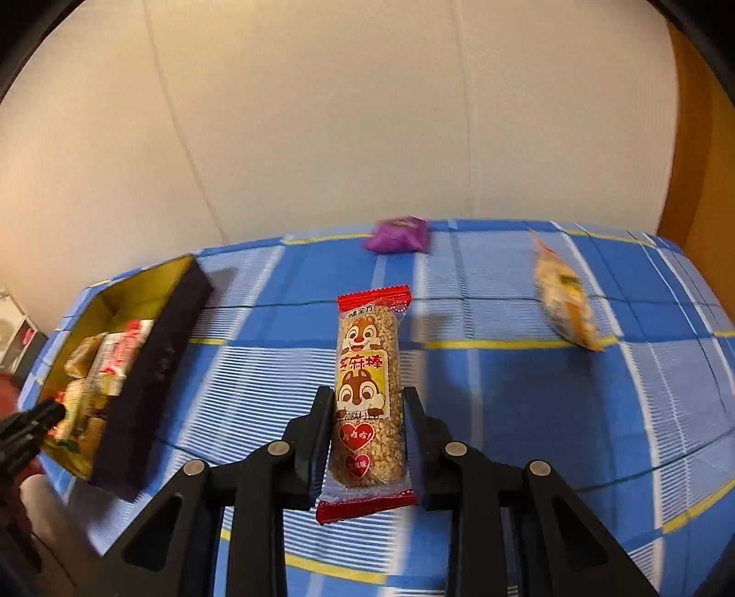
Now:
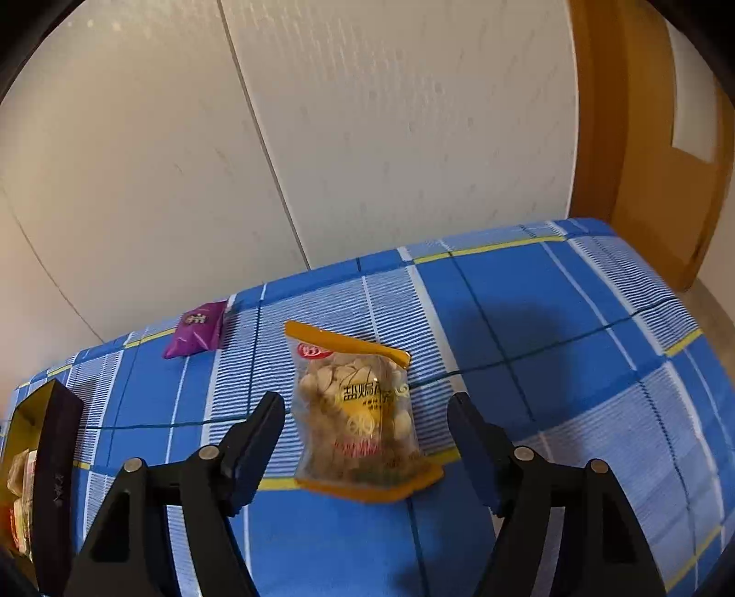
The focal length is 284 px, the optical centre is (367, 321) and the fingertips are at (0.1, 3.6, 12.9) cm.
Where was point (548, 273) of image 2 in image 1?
[645, 265]
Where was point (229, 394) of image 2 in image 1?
[443, 283]
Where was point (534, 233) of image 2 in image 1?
[635, 236]
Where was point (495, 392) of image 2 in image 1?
[625, 315]
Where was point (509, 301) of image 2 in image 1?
[625, 271]
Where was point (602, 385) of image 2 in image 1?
[677, 333]
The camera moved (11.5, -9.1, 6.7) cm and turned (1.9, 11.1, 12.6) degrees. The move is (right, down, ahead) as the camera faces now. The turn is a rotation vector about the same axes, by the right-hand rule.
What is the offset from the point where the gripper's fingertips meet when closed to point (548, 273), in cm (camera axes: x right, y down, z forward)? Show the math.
Same point in image 1: (645, 265)
Lens distortion: too large to triangulate
Estimated depth ≈ 21.4 cm
Right of the camera ≈ 16.3 cm
Down from the camera ≈ -4.2 cm
From the fingertips = (right, down, depth) - fingertips = (16.3, -4.2, 21.4) - (0.1, 3.6, 12.9) = (16.2, -7.8, 8.5) cm
Is that point where the fingertips would close? no
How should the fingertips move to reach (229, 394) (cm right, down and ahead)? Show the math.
Same point in image 1: (443, 283)
Lens distortion: too large to triangulate
Estimated depth ≈ 19.4 cm
Right of the camera ≈ -10.5 cm
Down from the camera ≈ 5.6 cm
From the fingertips = (right, down, depth) - fingertips = (-10.5, 5.6, 19.4) - (0.1, 3.6, 12.9) = (-10.6, 2.0, 6.5) cm
Is that point where the fingertips would close? no
